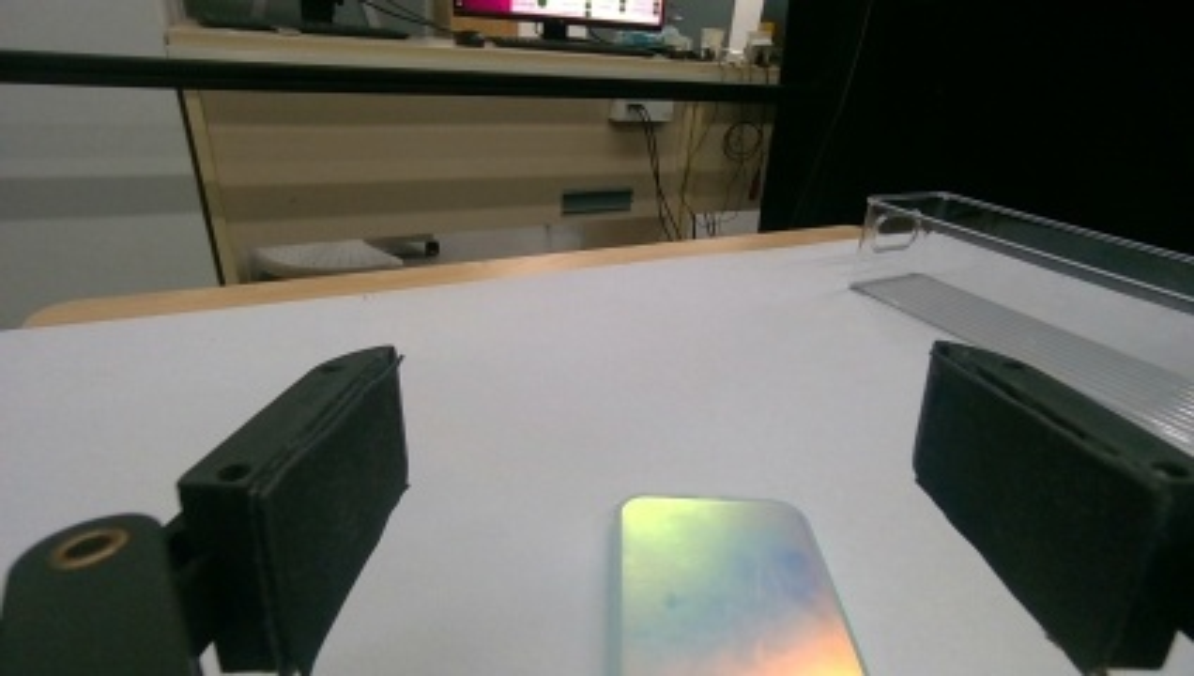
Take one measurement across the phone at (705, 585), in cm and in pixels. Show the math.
Physical size ≈ 7.5 cm
Opposite edges: (620, 585), (832, 585)
Apparent size = 832 - 620 = 212 px
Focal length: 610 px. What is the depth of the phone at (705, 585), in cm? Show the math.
Distance from the camera = focal length × physical size / apparent size = 610 × 7.5 / 212 = 21.6 cm
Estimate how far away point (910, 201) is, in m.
0.478
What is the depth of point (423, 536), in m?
0.224
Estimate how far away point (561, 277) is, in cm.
47.2
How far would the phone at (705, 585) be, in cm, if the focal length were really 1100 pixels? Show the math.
Distance from the camera = focal length × physical size / apparent size = 1100 × 7.5 / 212 = 38.9 cm
